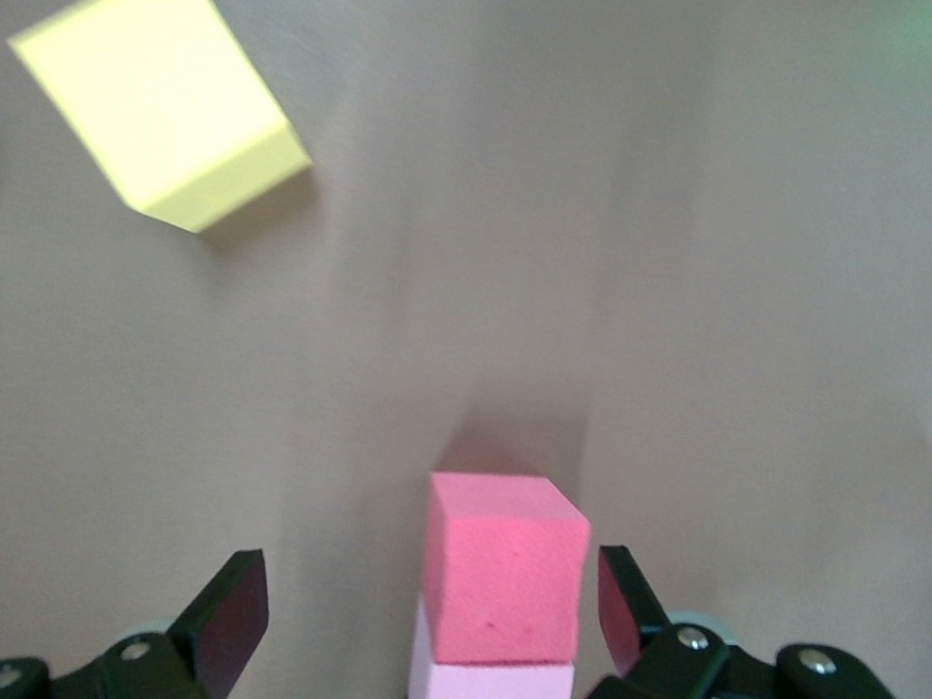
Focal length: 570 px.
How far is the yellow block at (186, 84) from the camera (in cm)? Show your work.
Real span: about 5.9 cm
Edges: (88, 148), (240, 50)
Span in pixels = sqrt((240 - 88)^2 + (148 - 50)^2) = 181 px
Distance from the camera = focal length * real span / span in pixels = 570 * 5.9 / 181 = 18.6 cm
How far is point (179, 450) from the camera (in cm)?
25.3
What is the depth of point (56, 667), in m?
0.255
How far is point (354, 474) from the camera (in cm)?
26.6
